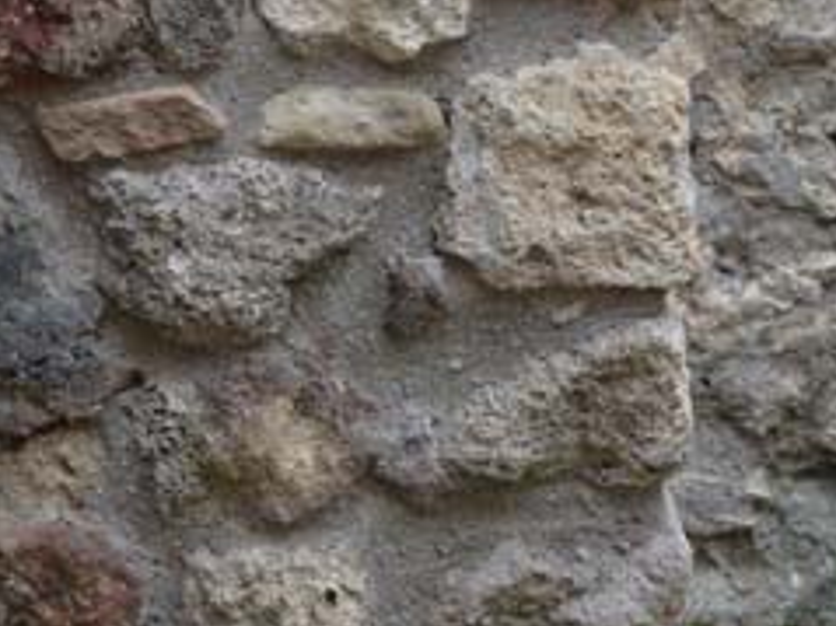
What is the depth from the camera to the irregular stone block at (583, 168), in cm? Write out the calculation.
Edge pixels: (445, 168), (691, 168)
Real span across the view ~ 14.3 cm
Span in pixels = 691 - 445 = 246 px
Focal length ~ 2690 px
Depth = focal length * real span / span in pixels = 2690 * 14.3 / 246 = 156.4 cm
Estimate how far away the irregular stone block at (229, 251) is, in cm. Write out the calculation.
Edge pixels: (94, 219), (368, 219)
Real span across the view ~ 15.5 cm
Span in pixels = 368 - 94 = 274 px
Depth = focal length * real span / span in pixels = 2690 * 15.5 / 274 = 152.2 cm
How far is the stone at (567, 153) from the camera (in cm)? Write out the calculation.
Edge pixels: (445, 168), (691, 168)
Real span across the view ~ 14.4 cm
Span in pixels = 691 - 445 = 246 px
Depth = focal length * real span / span in pixels = 2690 * 14.4 / 246 = 157.5 cm
